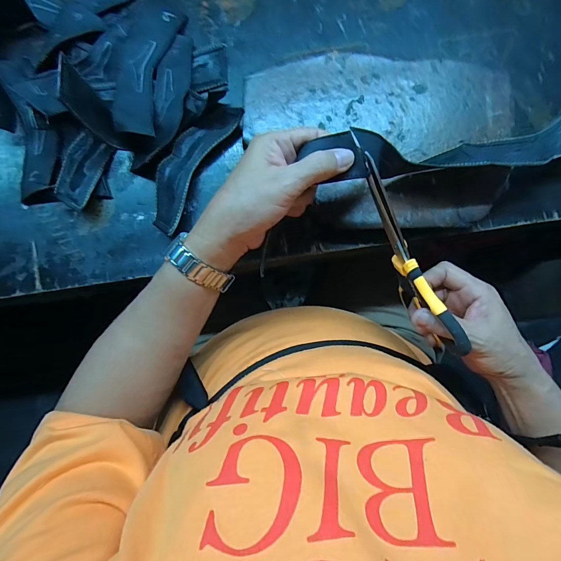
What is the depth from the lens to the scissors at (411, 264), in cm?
27.8
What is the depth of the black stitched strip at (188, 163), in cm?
31.6
